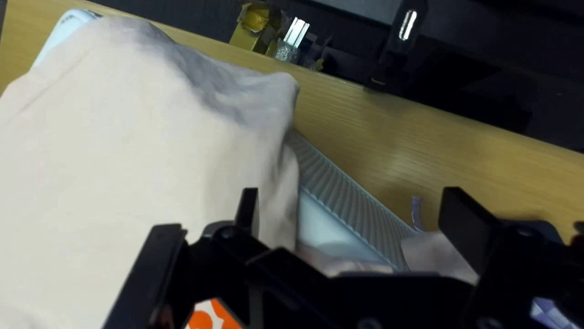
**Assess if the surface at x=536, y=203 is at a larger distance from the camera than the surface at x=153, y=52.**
Yes

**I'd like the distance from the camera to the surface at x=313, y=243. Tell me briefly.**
Approximately 8.6 in.

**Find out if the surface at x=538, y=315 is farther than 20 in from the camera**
No

